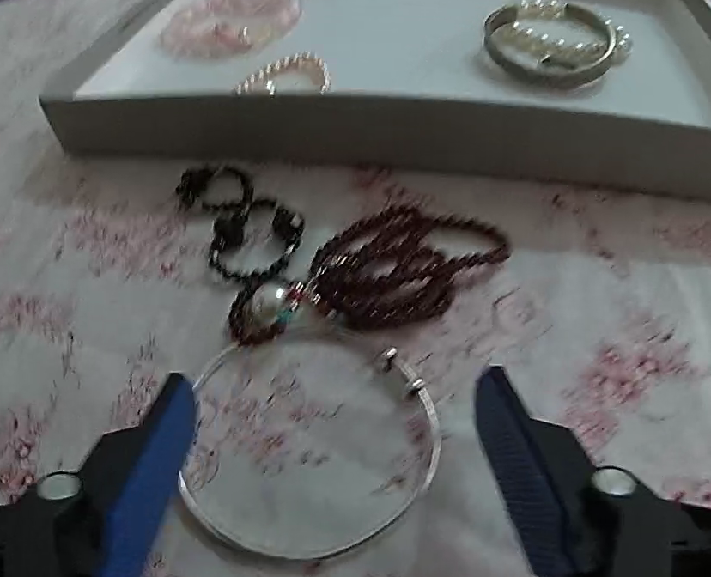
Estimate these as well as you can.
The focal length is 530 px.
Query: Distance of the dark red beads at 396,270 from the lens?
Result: Approximately 0.164 m.
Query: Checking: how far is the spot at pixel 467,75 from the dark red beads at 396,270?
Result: That's roughly 0.120 m.
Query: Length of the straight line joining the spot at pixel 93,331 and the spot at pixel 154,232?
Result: Somewhere around 0.046 m.
